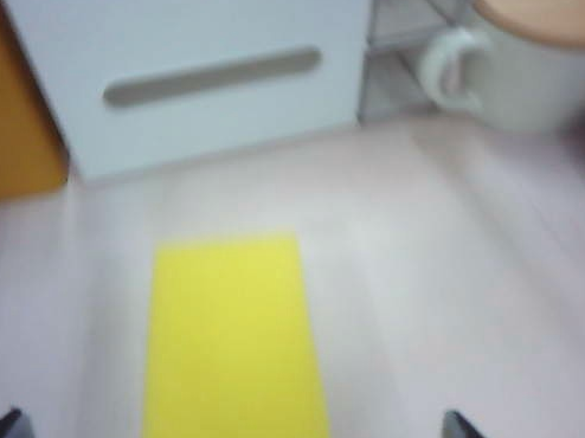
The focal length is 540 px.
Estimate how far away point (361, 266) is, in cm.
27.7
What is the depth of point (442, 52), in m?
0.298
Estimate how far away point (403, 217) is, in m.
0.298
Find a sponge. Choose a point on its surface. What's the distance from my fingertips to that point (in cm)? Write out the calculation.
Where the fingertips would meet: at (233, 419), depth ≈ 9.5 cm
Sponge: at (235, 406), depth ≈ 20.0 cm
Ahead = object depth - fingertip depth = 20.0 - 9.5 = 10.5 cm
Right of the fingertips ≈ -1.0 cm
Down from the fingertips ≈ 3.7 cm
Total distance = √(ahead² + right² + down²) = √(10.5² + (-1.0)² + 3.7²) = 11.2 cm
